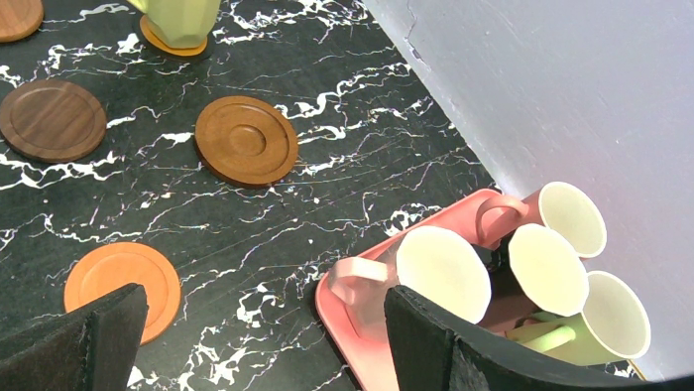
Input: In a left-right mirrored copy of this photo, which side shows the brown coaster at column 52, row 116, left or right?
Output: Right.
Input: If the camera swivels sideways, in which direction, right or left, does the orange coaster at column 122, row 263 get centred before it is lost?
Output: Left.
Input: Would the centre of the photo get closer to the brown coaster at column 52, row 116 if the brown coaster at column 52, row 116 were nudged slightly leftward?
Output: No.
